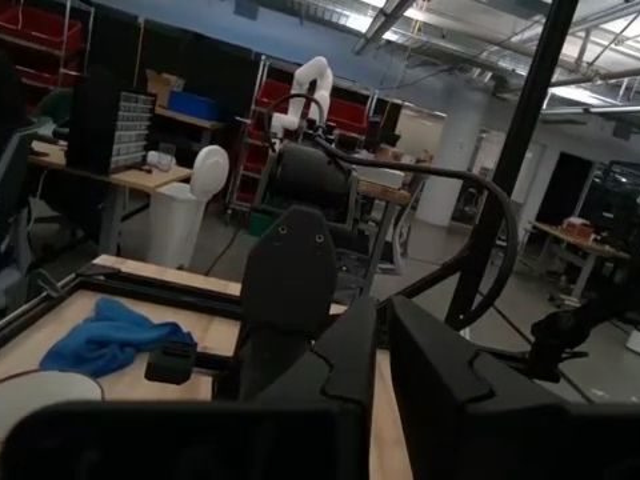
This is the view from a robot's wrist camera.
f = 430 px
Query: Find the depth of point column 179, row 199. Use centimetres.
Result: 285.3 centimetres
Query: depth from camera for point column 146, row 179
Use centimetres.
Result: 217.3 centimetres
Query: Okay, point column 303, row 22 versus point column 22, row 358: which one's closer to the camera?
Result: Point column 22, row 358
